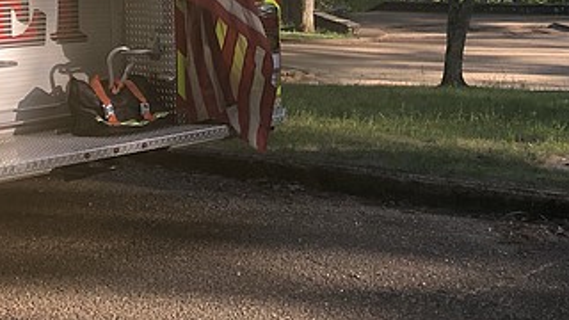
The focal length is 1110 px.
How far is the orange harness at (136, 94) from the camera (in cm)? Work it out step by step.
Opposite edges: (89, 78), (153, 120)
Physical span: about 44.1 cm
Apparent span = sqrt((153 - 89)^2 + (120 - 78)^2) = 77 px
Depth = focal length * physical span / apparent span = 1110 * 44.1 / 77 = 635.7 cm
